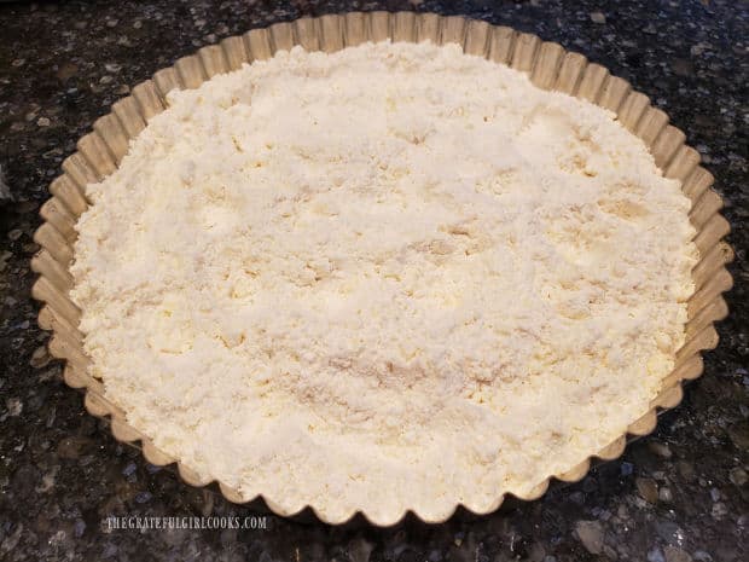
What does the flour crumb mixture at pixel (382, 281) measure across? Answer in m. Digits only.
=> 0.231
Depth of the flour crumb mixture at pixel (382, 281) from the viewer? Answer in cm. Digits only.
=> 33.1
